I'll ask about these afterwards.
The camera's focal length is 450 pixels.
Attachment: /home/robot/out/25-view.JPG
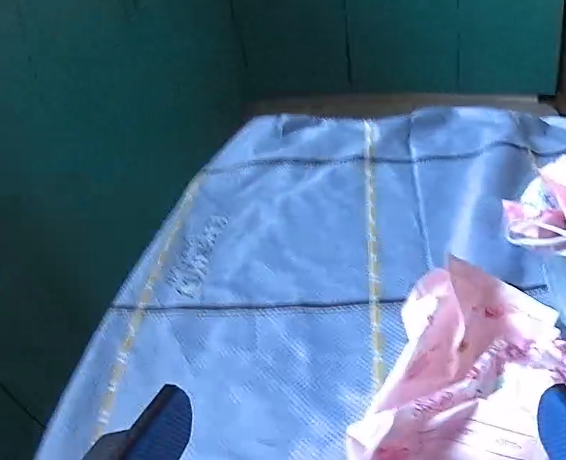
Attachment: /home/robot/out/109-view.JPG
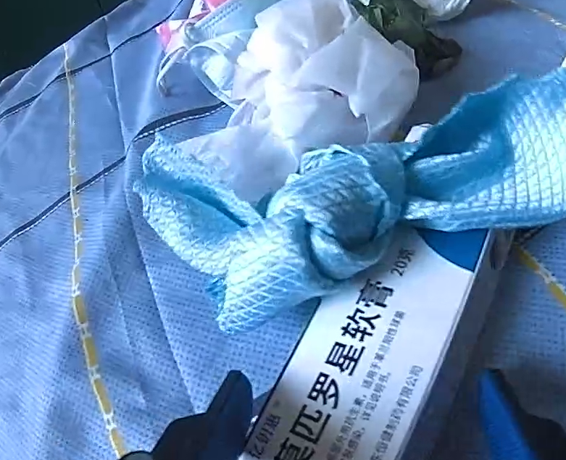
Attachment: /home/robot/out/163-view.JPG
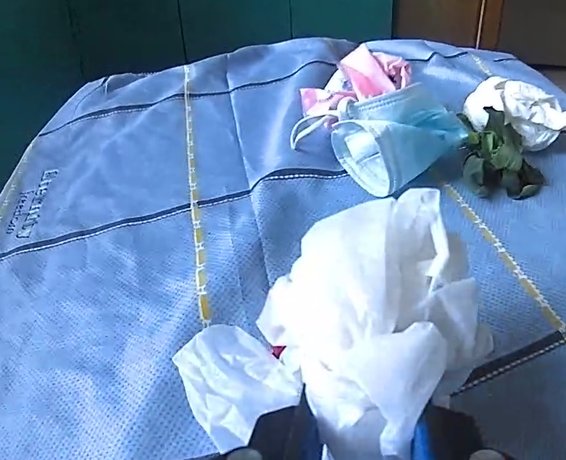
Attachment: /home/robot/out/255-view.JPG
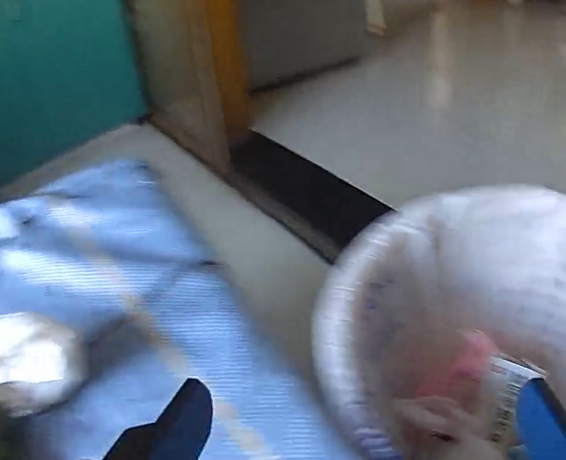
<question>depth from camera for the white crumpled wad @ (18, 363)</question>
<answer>186 mm</answer>
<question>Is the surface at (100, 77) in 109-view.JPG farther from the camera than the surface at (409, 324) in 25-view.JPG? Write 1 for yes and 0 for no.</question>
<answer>1</answer>
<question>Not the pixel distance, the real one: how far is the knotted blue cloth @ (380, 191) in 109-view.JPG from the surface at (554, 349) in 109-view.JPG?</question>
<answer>75 mm</answer>
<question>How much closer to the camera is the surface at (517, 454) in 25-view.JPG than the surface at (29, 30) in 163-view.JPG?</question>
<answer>951 mm</answer>
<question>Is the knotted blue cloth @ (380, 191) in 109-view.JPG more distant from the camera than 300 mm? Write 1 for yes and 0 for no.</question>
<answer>0</answer>
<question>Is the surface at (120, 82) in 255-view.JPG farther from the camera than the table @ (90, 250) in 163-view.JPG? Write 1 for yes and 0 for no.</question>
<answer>1</answer>
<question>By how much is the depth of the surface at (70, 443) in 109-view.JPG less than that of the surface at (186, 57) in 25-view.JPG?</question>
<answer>1072 mm</answer>
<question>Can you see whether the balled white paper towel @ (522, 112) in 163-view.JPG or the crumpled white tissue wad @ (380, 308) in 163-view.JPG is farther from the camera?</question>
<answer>The balled white paper towel</answer>
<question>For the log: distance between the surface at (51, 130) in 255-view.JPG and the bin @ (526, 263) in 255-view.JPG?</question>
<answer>1630 mm</answer>
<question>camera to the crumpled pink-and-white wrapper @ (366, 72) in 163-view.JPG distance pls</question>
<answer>278 mm</answer>
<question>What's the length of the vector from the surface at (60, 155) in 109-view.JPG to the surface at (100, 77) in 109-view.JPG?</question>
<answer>88 mm</answer>
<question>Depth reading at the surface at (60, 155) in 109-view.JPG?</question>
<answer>266 mm</answer>
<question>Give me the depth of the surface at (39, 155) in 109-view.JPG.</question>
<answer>277 mm</answer>
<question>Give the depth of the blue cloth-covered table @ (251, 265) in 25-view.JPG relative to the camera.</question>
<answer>310 mm</answer>
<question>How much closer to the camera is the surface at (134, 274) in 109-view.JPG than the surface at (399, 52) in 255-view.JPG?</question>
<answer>1971 mm</answer>
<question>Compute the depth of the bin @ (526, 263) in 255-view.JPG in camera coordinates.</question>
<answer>331 mm</answer>
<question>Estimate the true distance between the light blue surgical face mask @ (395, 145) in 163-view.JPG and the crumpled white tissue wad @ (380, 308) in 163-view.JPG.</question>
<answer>150 mm</answer>
